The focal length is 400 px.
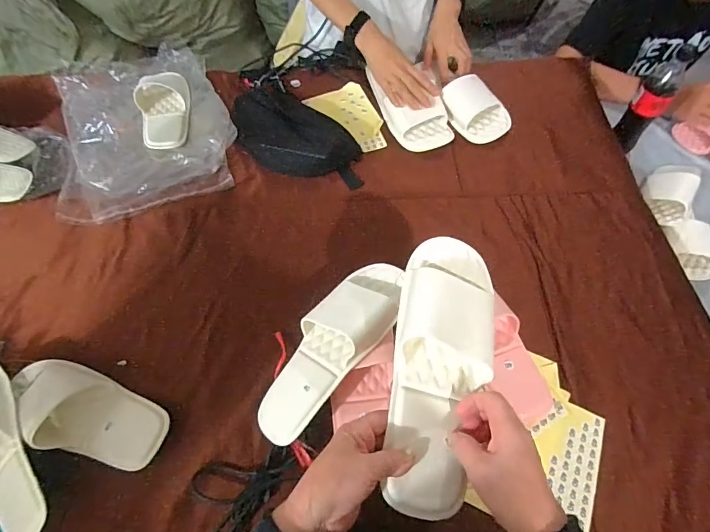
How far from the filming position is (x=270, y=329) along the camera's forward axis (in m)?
0.60

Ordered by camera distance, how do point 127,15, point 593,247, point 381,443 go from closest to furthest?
point 381,443, point 593,247, point 127,15

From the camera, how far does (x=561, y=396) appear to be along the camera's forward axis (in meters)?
0.54

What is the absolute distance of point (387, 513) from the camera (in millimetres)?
370

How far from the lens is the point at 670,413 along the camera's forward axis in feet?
1.72

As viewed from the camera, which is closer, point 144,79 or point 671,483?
point 671,483

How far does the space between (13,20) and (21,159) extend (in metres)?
1.11

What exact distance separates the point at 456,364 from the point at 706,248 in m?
0.64

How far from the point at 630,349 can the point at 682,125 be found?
670 millimetres

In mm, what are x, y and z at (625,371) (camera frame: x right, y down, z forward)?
(381, 148, 555)

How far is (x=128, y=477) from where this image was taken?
0.50 m

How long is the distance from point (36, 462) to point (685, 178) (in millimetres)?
1127

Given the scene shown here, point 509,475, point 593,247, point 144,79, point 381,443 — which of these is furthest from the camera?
point 144,79

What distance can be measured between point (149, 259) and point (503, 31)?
7.963 feet

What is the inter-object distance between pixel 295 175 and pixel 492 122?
0.40m

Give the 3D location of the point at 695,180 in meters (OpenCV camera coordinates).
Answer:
(0.647, -0.163, 0.741)

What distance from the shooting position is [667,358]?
1.844 feet

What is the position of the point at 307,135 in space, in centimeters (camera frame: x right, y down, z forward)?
(-8.8, -24.5, 74.1)

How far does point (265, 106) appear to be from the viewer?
764 millimetres

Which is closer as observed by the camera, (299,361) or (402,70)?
(299,361)

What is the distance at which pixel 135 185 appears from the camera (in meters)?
0.69

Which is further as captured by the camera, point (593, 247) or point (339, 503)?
point (593, 247)

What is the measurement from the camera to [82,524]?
1.604 feet
